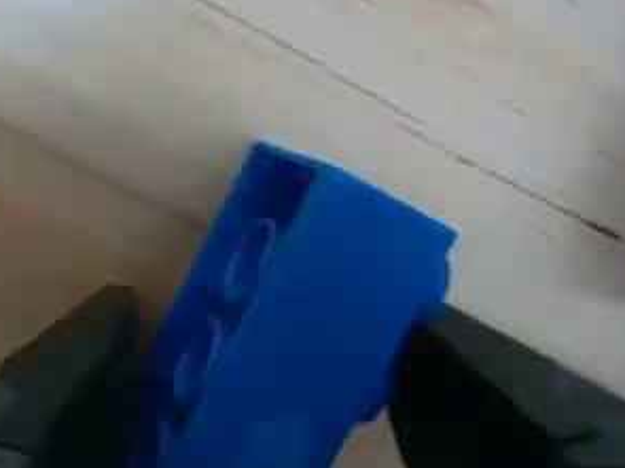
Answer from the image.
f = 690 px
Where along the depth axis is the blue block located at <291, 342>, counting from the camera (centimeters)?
8.3 cm
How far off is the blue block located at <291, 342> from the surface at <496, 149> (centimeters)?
6.4 cm
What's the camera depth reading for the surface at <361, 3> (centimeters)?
11.4 cm
